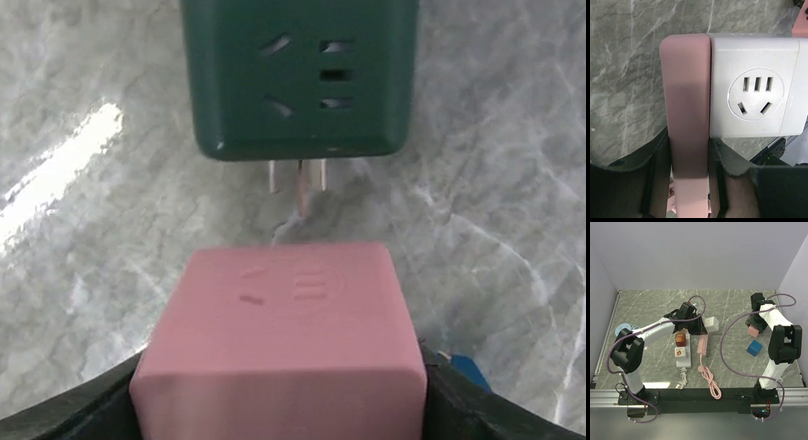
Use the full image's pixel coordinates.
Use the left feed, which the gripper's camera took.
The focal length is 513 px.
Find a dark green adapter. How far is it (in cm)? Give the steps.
Position in the image: (300, 63)
Endpoints: (188, 72), (413, 72)
Size in the image = 413 - 188 = 225 px
True size ≈ 5.4 cm
Depth = focal length · true size / size in the image = 513 · 5.4 / 225 = 12.3 cm
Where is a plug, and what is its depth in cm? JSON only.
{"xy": [277, 407], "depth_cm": 10.3}
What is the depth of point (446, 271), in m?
0.22
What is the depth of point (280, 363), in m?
0.10
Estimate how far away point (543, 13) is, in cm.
17.4
